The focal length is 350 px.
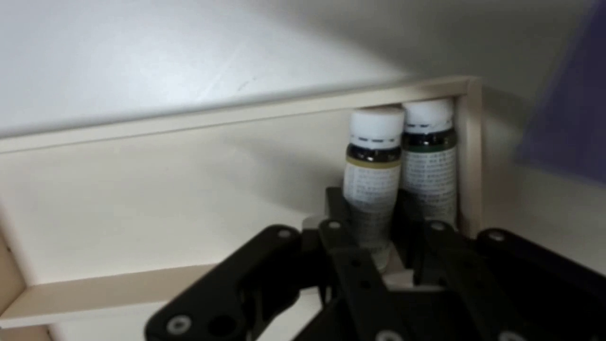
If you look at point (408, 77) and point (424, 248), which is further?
point (408, 77)

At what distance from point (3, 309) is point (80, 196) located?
0.076 m

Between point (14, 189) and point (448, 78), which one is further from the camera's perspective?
point (14, 189)

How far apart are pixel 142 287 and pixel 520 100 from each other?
8.42 inches

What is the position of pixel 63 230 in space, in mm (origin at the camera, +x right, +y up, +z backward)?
(-129, -31, -186)

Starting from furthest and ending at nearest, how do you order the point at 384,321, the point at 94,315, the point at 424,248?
the point at 94,315, the point at 424,248, the point at 384,321

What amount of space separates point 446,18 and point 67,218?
0.213 metres

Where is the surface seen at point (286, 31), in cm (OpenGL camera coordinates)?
(-0.8, 6.5, -15.9)

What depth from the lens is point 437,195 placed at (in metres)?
0.166

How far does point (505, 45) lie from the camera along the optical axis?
0.161 meters

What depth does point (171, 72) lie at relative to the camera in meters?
0.166

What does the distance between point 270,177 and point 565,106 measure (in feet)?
0.490

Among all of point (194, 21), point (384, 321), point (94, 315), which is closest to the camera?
point (384, 321)

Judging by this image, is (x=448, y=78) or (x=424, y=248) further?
(x=448, y=78)

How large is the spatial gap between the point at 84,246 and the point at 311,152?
0.437 feet

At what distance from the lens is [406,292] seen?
0.313ft

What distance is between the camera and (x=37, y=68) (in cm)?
16.6

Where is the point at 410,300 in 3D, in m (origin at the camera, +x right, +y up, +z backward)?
(0.028, -0.034, -0.092)

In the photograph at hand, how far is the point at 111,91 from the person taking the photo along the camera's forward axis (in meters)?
0.169

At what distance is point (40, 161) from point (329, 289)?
169 millimetres

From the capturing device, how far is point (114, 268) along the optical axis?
19.2 centimetres

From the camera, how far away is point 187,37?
0.527 ft

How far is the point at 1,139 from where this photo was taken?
17.3cm
